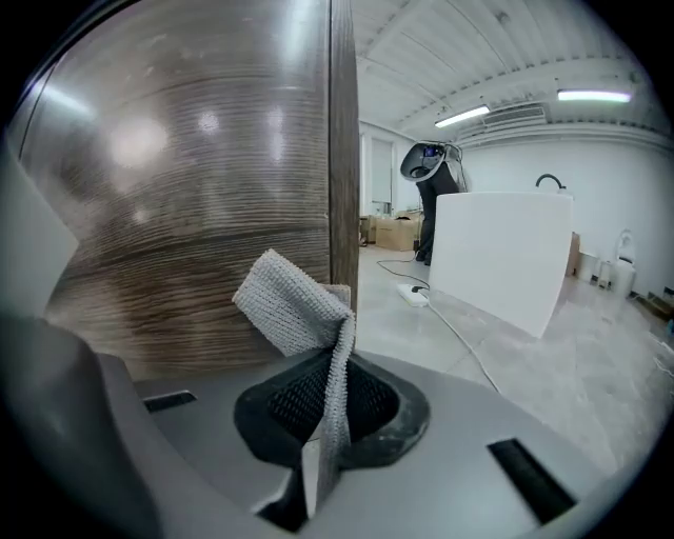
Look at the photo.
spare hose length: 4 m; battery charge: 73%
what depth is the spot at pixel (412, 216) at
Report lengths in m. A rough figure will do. 2.3
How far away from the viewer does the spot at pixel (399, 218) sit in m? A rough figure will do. 2.4
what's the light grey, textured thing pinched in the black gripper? it looks like a folded piece of woven cloth.
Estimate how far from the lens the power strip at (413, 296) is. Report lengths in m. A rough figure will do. 0.8
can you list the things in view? there's a gripper holding a grey cloth, a shiny wood-grain panel, a white panel, a white cable with a power strip, cardboard boxes, a black faucet-like hook shape and ceiling lights.
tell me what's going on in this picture a gripper is holding a grey cloth up near a glossy brown wood-grain surface, in a bright white room with a pale floor and some boxes and equipment in the back.
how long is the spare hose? 4 m
